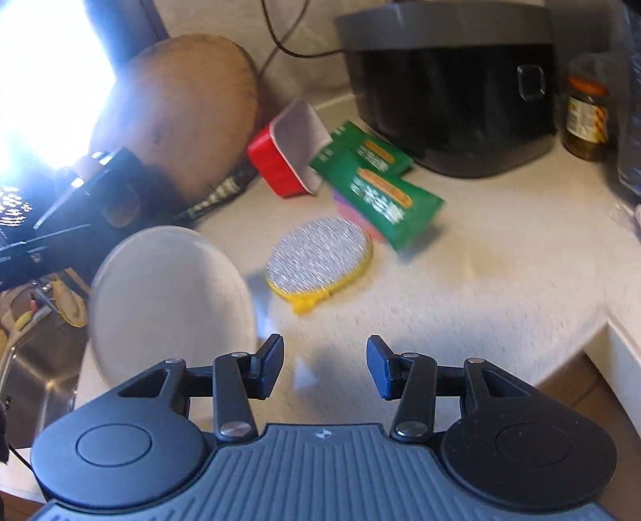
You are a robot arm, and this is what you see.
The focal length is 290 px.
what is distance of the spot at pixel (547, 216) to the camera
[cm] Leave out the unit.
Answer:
25.3
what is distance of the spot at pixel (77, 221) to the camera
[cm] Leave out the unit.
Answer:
28.4
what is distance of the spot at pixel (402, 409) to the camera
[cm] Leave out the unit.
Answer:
6.3
